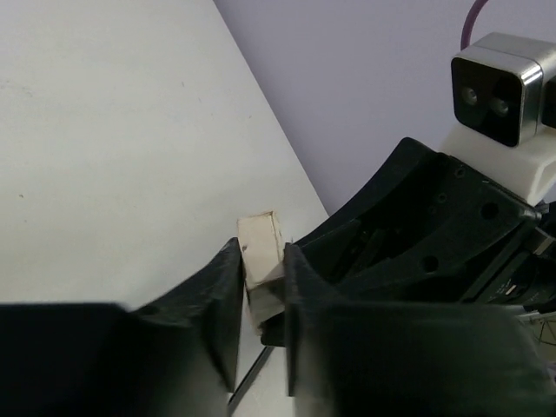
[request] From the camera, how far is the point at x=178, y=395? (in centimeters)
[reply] Looks like 6.3 cm.
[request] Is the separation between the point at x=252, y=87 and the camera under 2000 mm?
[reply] Yes.
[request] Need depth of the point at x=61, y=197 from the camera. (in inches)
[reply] The depth is 12.3 in.
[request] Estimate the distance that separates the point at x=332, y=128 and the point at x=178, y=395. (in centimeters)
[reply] About 78.2 cm, straight-line.
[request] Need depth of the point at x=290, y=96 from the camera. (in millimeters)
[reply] Close to 813 mm.
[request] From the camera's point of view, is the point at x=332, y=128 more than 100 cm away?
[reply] No.
